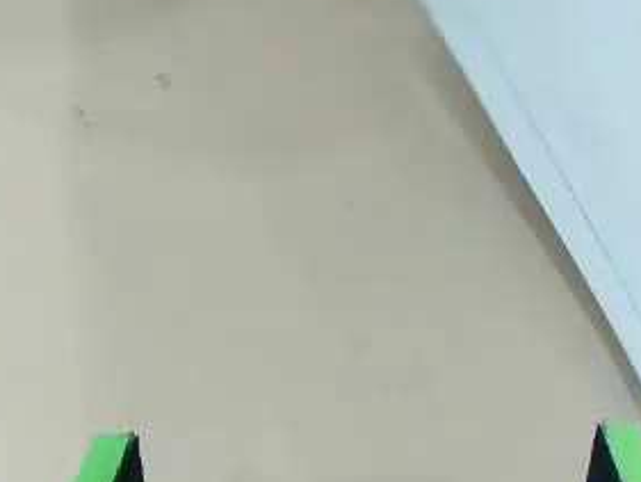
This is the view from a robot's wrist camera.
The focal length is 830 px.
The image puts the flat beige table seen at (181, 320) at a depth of 45.2cm.
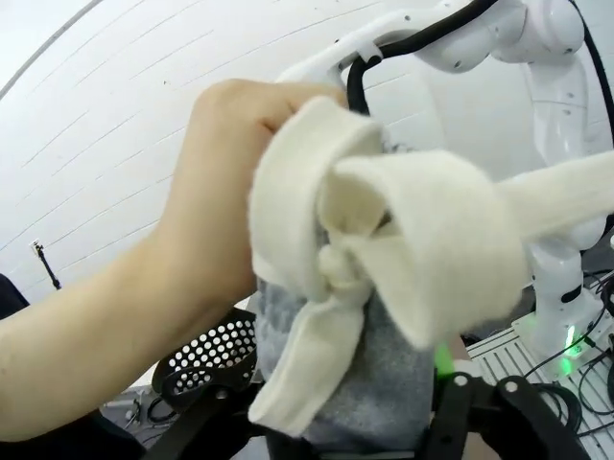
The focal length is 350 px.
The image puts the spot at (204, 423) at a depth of 8.9cm.
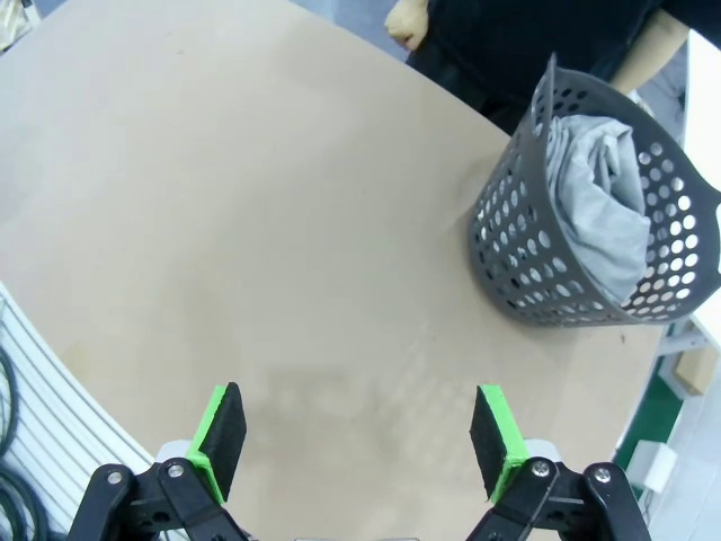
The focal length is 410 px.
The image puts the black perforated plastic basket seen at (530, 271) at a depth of 34.1cm.
